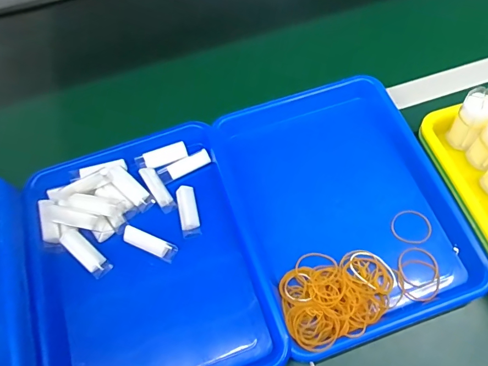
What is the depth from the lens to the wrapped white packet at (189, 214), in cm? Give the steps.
Edge pixels: (184, 185), (192, 234)
Real size across the view: about 6.2 cm
Size in pixels = sqrt((192 - 184)^2 + (234 - 185)^2) = 50 px
Focal length: about 370 px
Depth = focal length * real size / size in pixels = 370 * 6.2 / 50 = 45.9 cm
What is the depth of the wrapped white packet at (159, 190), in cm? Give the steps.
Edge pixels: (143, 167), (170, 211)
Real size across the view: about 6.5 cm
Size in pixels = sqrt((170 - 143)^2 + (211 - 167)^2) = 52 px
Depth = focal length * real size / size in pixels = 370 * 6.5 / 52 = 46.2 cm
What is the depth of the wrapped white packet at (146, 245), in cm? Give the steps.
Edge pixels: (123, 230), (175, 254)
Real size across the view: about 6.8 cm
Size in pixels = sqrt((175 - 123)^2 + (254 - 230)^2) = 57 px
Depth = focal length * real size / size in pixels = 370 * 6.8 / 57 = 44.1 cm
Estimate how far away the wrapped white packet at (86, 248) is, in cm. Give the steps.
Edge pixels: (60, 225), (106, 272)
Real size across the view: about 7.8 cm
Size in pixels = sqrt((106 - 60)^2 + (272 - 225)^2) = 66 px
Depth = focal length * real size / size in pixels = 370 * 7.8 / 66 = 43.7 cm
